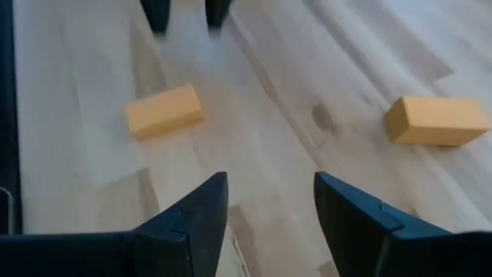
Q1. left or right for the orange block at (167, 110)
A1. left

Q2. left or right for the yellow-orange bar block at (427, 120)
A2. right

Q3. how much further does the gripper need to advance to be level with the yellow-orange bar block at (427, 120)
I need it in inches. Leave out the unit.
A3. 3.4

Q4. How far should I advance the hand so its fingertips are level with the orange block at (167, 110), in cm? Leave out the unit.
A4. 11.1

